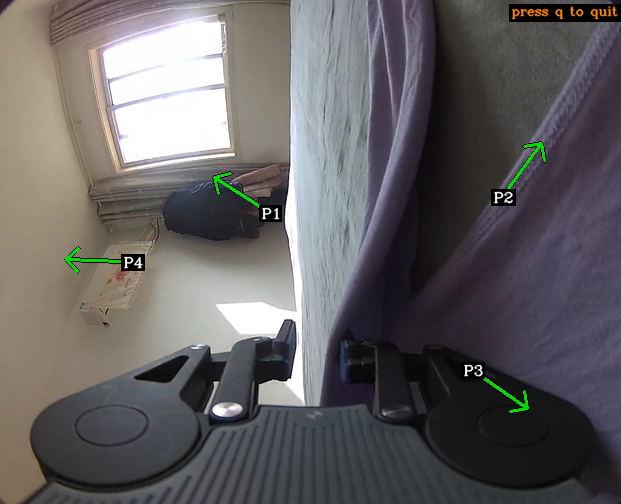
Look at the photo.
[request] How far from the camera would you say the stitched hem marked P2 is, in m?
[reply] 0.06 meters
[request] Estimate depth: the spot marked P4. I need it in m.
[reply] 1.98 meters
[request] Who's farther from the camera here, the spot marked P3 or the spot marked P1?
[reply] The spot marked P1
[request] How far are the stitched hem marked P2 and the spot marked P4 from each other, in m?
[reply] 3.06 meters
